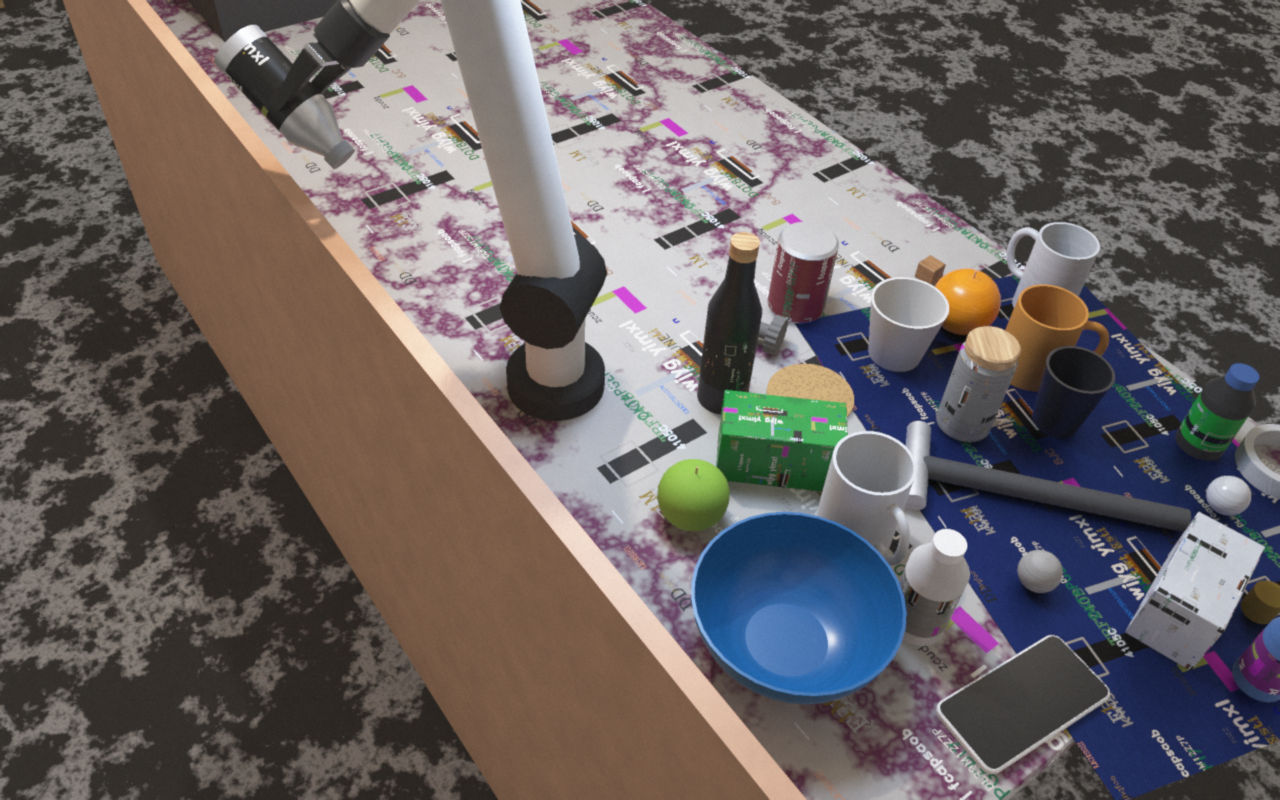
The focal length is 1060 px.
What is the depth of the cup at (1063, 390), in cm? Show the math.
Physical size: about 10.5 cm
Endpoints: (1036, 426), (1094, 352)
Size in the image = sqrt((1094 - 1036)^2 + (426 - 352)^2) = 94 px
Depth = focal length * physical size / size in the image = 1060 * 10.5 / 94 = 118.4 cm
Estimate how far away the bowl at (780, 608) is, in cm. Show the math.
Physical size: about 19.7 cm
Endpoints: (693, 608), (905, 608)
Size in the image = 905 - 693 = 212 px
Depth = focal length * physical size / size in the image = 1060 * 19.7 / 212 = 98.5 cm
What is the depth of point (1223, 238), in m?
2.565
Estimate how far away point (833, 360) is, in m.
1.309
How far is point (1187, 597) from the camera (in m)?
1.000
